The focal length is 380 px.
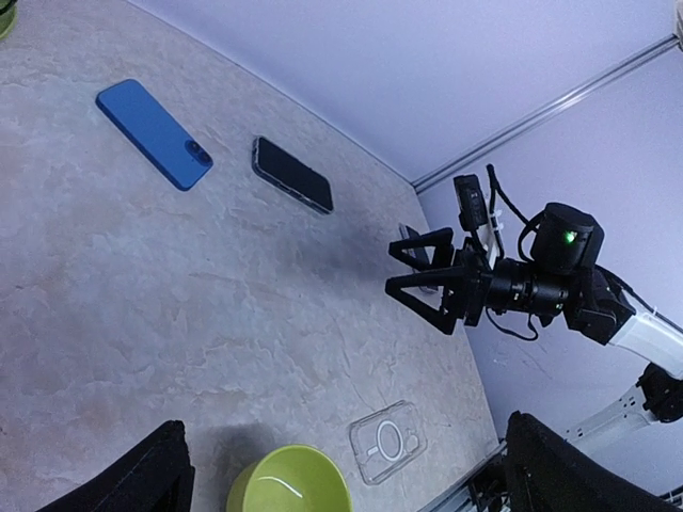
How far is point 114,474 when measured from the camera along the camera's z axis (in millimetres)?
62

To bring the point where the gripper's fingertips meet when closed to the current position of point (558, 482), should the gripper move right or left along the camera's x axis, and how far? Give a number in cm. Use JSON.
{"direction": "right", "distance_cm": 4.8}

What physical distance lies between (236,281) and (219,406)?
5.15 inches

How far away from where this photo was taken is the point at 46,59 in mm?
266

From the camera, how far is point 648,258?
670 millimetres

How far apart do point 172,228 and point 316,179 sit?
0.282m

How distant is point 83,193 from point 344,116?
617 mm

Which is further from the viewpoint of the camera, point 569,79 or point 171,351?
point 569,79

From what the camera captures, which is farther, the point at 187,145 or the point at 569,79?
the point at 569,79

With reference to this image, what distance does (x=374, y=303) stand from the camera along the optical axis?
22.24 inches

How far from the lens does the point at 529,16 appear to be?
603 mm

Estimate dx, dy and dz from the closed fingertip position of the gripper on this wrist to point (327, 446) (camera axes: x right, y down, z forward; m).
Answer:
(-0.017, 0.146, 0.264)

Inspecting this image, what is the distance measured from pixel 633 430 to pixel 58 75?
34.65 inches

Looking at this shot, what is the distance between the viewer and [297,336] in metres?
0.404

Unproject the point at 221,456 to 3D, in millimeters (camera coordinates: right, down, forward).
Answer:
(-98, 161, 265)

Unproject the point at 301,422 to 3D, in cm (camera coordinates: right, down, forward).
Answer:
(-4.1, 16.4, 34.8)

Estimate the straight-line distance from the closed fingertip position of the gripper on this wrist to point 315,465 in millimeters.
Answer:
231

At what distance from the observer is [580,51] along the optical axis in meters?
0.701

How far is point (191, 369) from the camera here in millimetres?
284

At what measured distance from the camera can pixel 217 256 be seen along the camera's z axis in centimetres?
36.4

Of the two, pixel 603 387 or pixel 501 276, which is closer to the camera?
pixel 501 276

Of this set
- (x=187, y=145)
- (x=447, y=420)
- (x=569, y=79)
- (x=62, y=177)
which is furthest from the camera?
(x=569, y=79)

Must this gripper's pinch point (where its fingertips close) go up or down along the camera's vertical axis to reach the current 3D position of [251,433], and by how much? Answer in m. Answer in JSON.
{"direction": "down", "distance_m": 0.103}

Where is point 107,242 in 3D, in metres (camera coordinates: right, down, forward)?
(-0.193, -0.012, 0.269)

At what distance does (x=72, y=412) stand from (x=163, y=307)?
4.71 inches

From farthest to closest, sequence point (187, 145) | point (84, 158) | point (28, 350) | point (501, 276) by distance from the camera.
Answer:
point (187, 145) → point (501, 276) → point (84, 158) → point (28, 350)

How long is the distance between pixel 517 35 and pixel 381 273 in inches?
23.05
